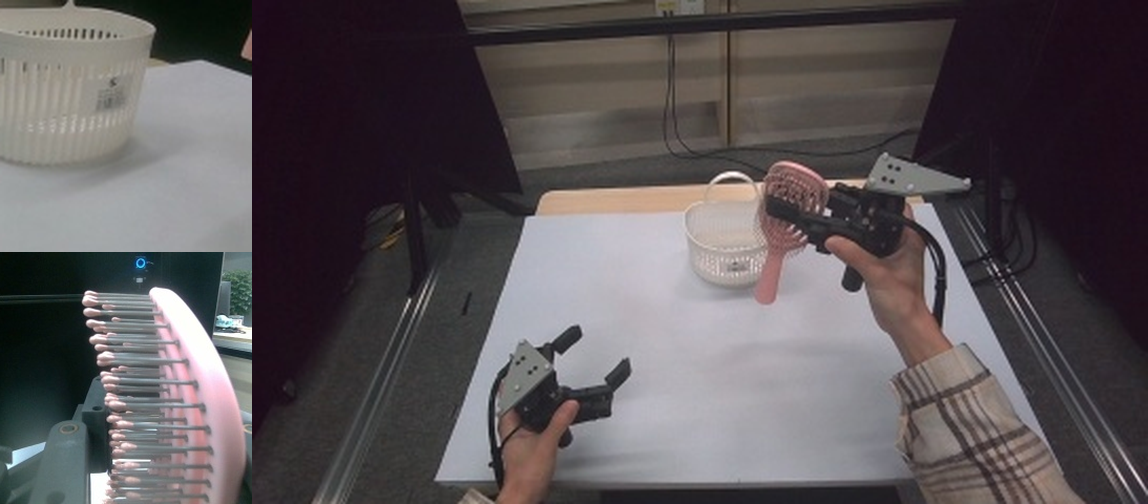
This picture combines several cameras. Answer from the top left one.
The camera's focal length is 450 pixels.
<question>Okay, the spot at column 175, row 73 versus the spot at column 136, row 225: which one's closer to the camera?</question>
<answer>the spot at column 136, row 225</answer>
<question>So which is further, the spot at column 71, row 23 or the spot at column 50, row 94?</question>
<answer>the spot at column 71, row 23</answer>
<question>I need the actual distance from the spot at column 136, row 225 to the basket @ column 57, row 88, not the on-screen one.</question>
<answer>10.7 cm</answer>
